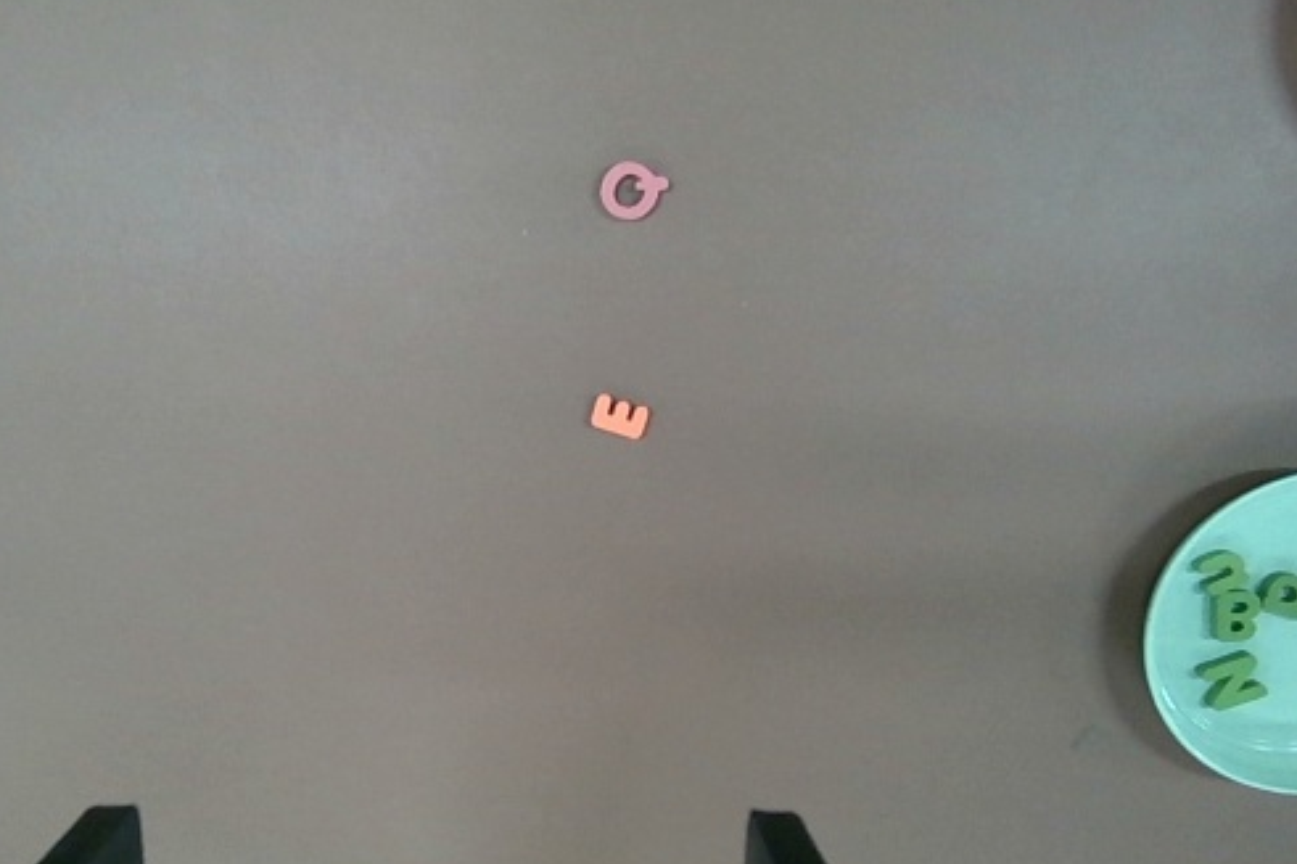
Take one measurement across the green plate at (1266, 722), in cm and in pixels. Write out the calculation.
Actual size ≈ 17.5 cm
Opposite edges: (1242, 495), (1242, 783)
Size in the image = 783 − 495 = 288 px
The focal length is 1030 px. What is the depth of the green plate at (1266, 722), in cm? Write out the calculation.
Distance = focal length × actual size ÷ size in the image = 1030 × 17.5 ÷ 288 = 62.6 cm
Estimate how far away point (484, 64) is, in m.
0.593
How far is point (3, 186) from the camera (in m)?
0.627
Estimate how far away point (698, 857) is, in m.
0.674
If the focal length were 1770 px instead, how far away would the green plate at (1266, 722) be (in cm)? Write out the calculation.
Distance = focal length × actual size ÷ size in the image = 1770 × 17.5 ÷ 288 = 107.6 cm
